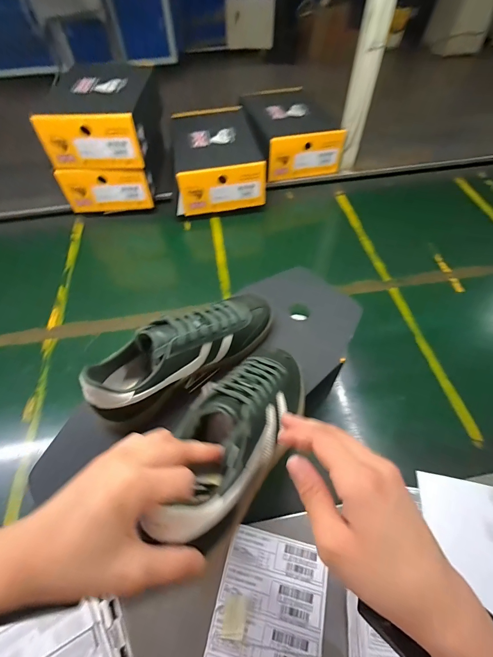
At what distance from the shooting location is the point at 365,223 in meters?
0.829

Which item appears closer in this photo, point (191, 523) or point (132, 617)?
point (191, 523)

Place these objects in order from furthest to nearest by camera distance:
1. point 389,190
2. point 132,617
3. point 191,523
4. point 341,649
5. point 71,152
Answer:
1. point 389,190
2. point 71,152
3. point 132,617
4. point 341,649
5. point 191,523

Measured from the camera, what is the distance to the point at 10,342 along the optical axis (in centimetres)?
61.9

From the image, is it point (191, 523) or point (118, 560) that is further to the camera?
point (191, 523)

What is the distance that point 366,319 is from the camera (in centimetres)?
59.6

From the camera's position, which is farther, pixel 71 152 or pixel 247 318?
pixel 71 152

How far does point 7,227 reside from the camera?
803 millimetres

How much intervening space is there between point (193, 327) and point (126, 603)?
0.349 m

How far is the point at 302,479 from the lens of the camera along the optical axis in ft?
0.737

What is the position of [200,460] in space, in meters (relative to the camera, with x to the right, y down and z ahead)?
(-0.037, 0.105, 0.254)

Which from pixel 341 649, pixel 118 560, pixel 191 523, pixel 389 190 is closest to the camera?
pixel 118 560

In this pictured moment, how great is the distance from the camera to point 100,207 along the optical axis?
80.0 centimetres

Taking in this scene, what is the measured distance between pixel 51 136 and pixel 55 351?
0.446 meters

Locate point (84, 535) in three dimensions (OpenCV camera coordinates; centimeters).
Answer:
(-9.6, 12.3, 18.9)

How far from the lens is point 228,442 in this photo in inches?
10.52

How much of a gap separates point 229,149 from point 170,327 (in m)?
0.611

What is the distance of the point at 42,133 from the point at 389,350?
2.635 ft

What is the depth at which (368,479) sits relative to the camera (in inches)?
7.94

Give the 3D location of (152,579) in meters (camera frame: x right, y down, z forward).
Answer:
(-0.060, 0.159, 0.202)

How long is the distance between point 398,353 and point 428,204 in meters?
0.458

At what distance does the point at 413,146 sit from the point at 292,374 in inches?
48.31

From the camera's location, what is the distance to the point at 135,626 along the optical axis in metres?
0.387
